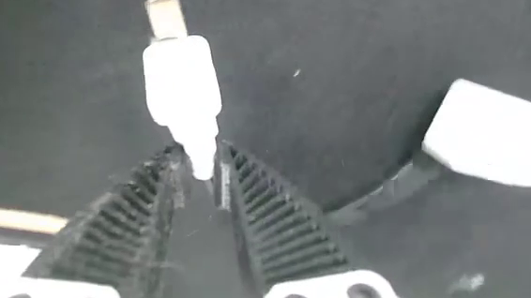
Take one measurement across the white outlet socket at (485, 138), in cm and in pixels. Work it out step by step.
Real size ≈ 3.8 cm
Edge pixels: (473, 176), (501, 92)
Size in the image = √((501 - 473)² + (176 - 92)²) = 89 px
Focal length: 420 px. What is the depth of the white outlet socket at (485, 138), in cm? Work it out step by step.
Depth = focal length · real size / size in the image = 420 · 3.8 / 89 = 17.9 cm
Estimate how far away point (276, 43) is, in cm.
16.2
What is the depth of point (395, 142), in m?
0.181
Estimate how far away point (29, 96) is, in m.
0.161
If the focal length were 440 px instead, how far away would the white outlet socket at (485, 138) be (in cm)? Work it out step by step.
Depth = focal length · real size / size in the image = 440 · 3.8 / 89 = 18.8 cm
